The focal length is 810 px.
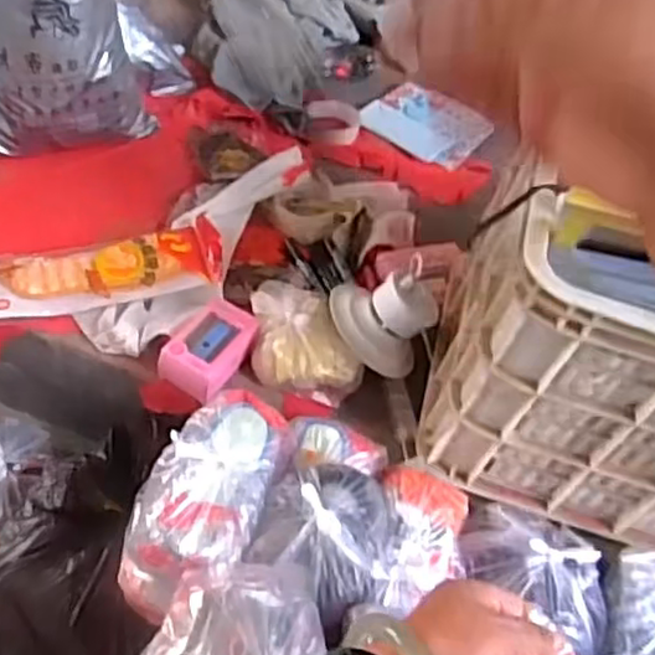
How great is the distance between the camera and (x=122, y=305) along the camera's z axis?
930 millimetres

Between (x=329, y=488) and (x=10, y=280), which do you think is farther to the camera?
(x=10, y=280)

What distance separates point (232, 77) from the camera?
1296mm

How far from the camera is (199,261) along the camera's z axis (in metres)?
0.973

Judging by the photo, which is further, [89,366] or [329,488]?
[89,366]

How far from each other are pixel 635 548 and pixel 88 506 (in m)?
0.537

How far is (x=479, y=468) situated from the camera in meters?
0.845

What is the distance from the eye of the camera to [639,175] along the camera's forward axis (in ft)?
0.939

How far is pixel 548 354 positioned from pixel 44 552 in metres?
0.507

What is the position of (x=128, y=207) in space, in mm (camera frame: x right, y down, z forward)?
(-274, -163, 1083)

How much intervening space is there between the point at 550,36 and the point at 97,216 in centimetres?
85.1

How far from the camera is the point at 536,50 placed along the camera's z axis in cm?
31.1

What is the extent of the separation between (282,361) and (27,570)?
13.42 inches

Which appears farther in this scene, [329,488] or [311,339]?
[311,339]

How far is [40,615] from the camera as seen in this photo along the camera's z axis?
74.2cm

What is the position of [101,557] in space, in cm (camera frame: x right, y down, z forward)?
(-22.5, 22.8, 77.1)

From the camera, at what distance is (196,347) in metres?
0.868

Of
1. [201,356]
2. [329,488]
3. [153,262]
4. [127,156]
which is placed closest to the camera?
[329,488]

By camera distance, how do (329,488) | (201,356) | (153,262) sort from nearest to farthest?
(329,488) → (201,356) → (153,262)

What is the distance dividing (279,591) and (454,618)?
256 millimetres

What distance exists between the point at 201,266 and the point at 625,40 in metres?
0.738

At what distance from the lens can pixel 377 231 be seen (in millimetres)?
1093

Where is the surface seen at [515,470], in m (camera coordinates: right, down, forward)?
(0.182, 0.143, 0.837)
